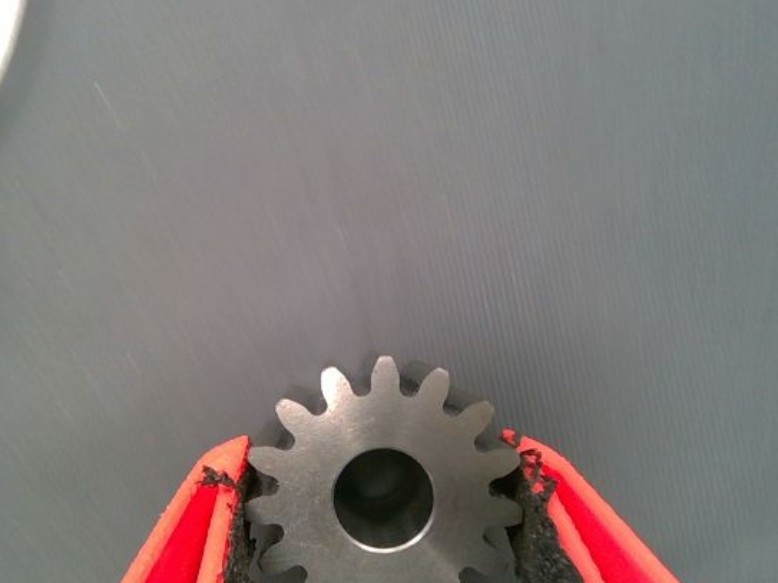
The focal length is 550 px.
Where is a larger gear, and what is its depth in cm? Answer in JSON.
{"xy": [384, 506], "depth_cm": 9.0}
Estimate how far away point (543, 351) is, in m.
0.104
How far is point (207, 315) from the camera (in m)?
0.106
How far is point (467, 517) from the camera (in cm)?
7.9
